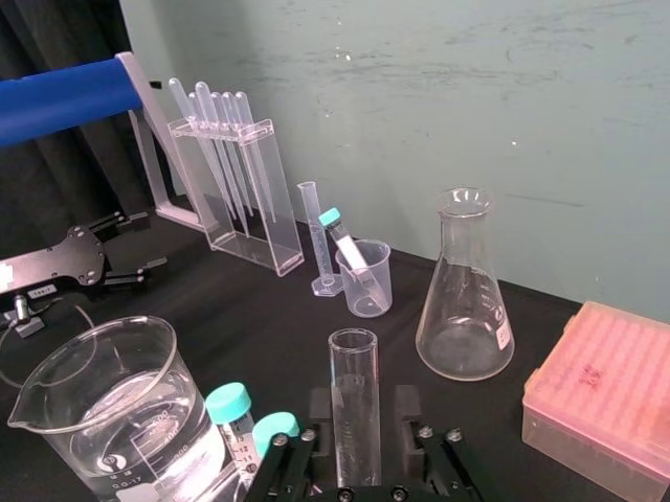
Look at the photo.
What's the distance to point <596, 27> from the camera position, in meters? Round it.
0.50m
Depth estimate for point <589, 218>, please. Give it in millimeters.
612mm
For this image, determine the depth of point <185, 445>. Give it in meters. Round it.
0.27m
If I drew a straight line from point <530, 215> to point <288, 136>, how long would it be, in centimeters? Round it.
59cm
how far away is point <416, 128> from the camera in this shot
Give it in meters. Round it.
0.74m
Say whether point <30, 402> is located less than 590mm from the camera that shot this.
yes
